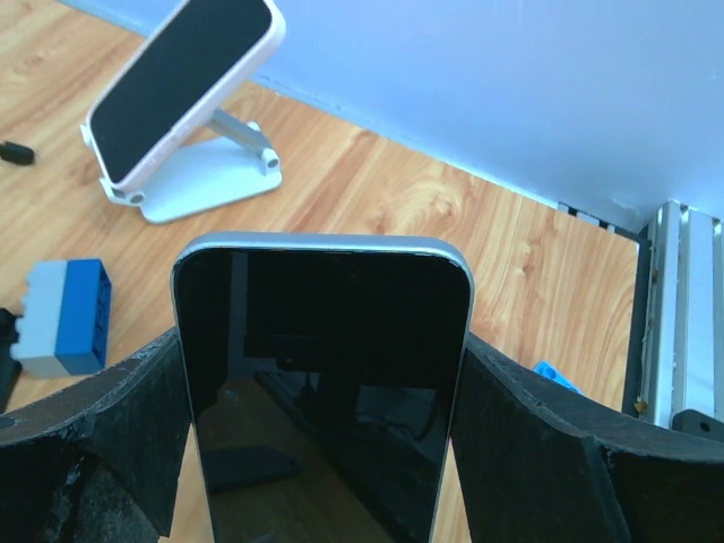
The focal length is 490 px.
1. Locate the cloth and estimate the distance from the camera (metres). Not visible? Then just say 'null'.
null
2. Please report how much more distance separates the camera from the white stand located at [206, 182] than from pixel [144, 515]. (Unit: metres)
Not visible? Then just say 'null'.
0.274 m.
